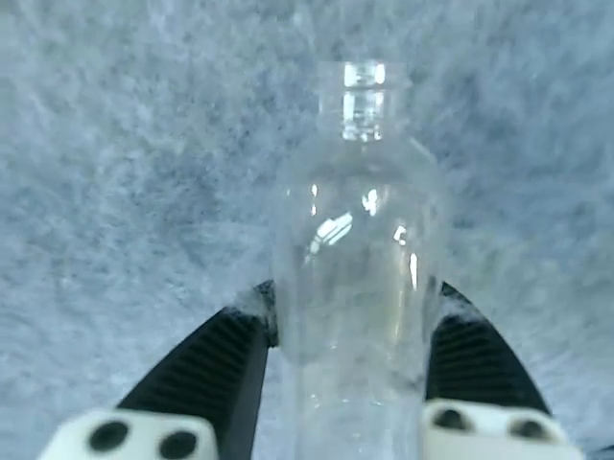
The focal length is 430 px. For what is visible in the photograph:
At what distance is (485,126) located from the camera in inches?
4.26

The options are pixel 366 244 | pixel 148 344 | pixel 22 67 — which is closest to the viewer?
pixel 22 67

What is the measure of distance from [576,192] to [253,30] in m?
0.10

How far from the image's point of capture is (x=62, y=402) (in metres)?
0.18

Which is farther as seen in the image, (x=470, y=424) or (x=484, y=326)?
(x=484, y=326)

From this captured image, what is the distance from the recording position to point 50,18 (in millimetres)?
90

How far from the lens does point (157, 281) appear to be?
0.450ft

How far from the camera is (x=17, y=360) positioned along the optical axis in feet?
0.53

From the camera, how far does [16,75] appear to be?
96 millimetres

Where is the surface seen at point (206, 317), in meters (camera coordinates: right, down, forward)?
(-0.035, 0.030, 0.148)

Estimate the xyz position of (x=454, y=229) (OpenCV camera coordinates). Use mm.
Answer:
(43, 0, 127)

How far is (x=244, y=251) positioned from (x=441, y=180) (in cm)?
6.0

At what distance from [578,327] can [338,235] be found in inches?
4.15

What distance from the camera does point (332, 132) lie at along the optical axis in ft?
0.34

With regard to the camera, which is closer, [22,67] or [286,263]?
[22,67]

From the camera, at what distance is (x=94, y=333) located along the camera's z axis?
0.15 m

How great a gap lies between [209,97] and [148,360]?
108 mm

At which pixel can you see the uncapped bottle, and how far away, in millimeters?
[356,249], 122 millimeters
